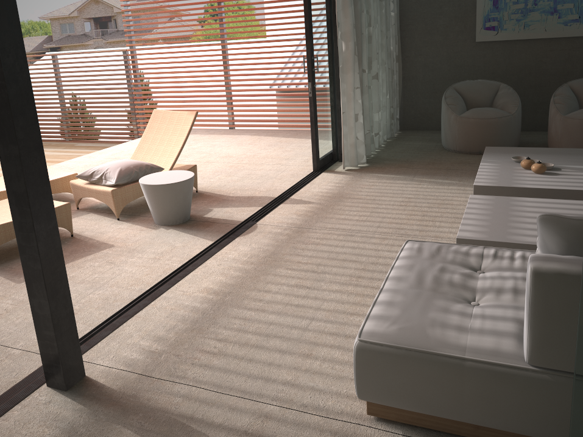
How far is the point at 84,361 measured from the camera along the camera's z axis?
2750 mm

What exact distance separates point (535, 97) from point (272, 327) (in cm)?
581

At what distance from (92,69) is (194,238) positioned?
16.9 metres

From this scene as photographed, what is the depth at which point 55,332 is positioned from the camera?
7.98ft

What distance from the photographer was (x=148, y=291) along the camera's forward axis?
11.3 ft

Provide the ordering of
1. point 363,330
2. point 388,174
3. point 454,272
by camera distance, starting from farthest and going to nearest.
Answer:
point 388,174, point 454,272, point 363,330

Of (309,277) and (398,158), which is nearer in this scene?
(309,277)

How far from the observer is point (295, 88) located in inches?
334

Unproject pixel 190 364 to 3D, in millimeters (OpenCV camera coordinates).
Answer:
(-485, 700, 2666)

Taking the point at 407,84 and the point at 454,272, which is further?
the point at 407,84

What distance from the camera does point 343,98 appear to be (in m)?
5.74

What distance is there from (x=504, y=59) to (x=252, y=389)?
626 centimetres

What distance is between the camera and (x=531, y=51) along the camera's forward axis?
6939 mm

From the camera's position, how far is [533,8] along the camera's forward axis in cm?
673

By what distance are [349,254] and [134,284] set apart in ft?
4.80

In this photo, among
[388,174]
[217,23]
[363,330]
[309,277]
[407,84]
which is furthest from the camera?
[217,23]

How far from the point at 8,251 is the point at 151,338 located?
2.11 m

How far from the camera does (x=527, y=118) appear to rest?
7.24 m

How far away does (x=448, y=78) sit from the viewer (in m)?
7.46

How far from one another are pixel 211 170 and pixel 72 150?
15.4 feet

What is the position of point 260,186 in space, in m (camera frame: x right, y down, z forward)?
(-0.33, -0.34, 5.63)

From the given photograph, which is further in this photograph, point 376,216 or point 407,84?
point 407,84

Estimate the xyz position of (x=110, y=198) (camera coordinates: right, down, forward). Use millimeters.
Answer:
(-1615, -184, 4806)
